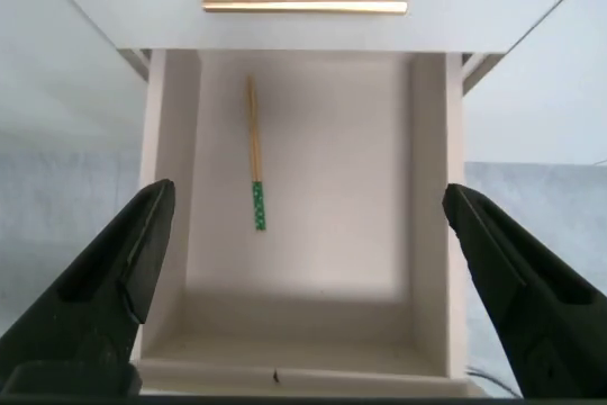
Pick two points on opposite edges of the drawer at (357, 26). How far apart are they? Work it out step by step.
Real size ~ 37.6 cm
Edges: (97, 26), (532, 26)
Apparent size = 532 - 97 = 435 px
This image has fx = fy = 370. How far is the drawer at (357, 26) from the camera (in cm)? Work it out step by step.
Depth = focal length * real size / apparent size = 370 * 37.6 / 435 = 32.0 cm
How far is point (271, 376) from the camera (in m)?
0.38
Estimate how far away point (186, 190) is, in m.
0.52
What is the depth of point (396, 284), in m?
0.51
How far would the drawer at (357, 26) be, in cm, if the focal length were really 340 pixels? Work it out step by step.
Depth = focal length * real size / apparent size = 340 * 37.6 / 435 = 29.4 cm
